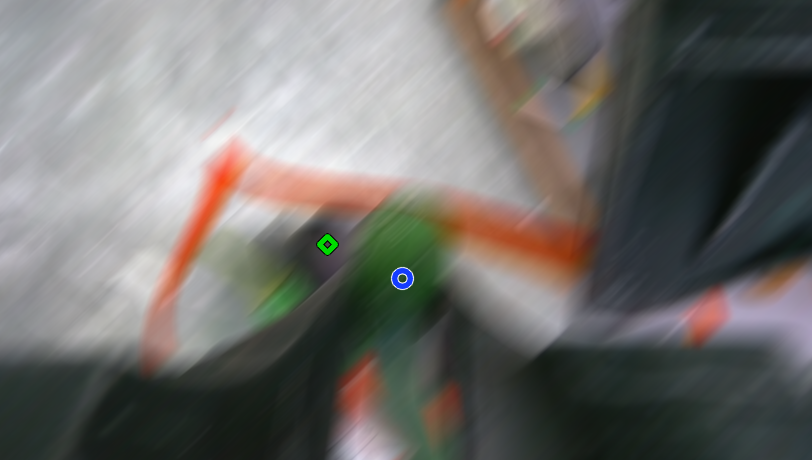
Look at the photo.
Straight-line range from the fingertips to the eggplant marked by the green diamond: 2.9 inches.
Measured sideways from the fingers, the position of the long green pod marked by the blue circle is 0.1 inches right.
